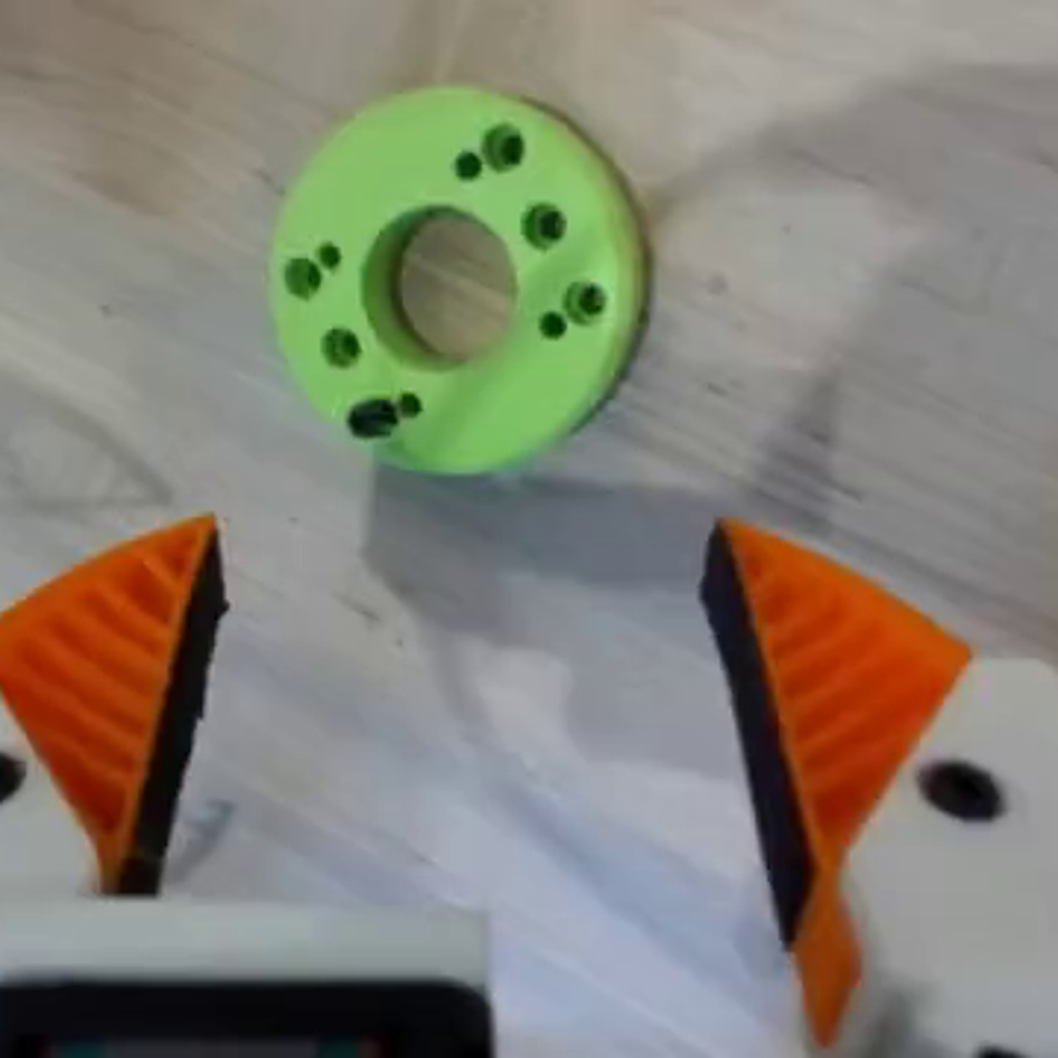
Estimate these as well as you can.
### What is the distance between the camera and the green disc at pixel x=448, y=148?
Roughly 24.1 cm.

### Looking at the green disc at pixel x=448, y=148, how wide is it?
Maybe 8.9 cm.

